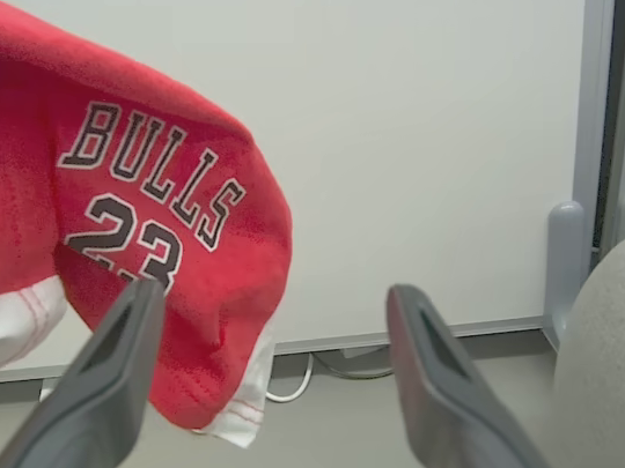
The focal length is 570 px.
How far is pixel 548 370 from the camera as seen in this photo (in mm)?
778

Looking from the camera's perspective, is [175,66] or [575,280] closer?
[175,66]

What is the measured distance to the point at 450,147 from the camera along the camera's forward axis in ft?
2.138

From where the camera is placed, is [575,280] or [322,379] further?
[322,379]

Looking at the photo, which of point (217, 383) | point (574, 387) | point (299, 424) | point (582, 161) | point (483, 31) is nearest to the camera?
point (217, 383)

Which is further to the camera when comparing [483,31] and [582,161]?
[582,161]

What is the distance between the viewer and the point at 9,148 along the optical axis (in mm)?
139

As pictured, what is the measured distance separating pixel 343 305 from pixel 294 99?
0.275m

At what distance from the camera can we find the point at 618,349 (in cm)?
37.1

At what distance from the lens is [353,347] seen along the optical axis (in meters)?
0.777

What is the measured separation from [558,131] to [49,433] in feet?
2.179

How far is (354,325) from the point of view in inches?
29.95

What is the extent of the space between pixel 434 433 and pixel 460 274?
670 millimetres

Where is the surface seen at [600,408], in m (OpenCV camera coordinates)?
(0.192, 0.117, 0.382)

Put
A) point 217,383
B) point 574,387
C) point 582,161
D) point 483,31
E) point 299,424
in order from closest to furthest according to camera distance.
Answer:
point 217,383 → point 574,387 → point 483,31 → point 582,161 → point 299,424

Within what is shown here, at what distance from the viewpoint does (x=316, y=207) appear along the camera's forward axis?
68.5 cm

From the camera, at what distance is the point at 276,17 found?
592 mm

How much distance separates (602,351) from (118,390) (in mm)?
387

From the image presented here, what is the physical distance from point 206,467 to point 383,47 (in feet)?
1.773

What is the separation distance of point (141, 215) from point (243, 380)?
7.2cm

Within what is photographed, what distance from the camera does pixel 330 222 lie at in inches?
27.28

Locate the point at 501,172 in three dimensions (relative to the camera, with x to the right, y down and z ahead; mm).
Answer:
(214, -69, 665)

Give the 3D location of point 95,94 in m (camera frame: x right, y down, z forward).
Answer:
(-0.056, -0.036, 0.145)
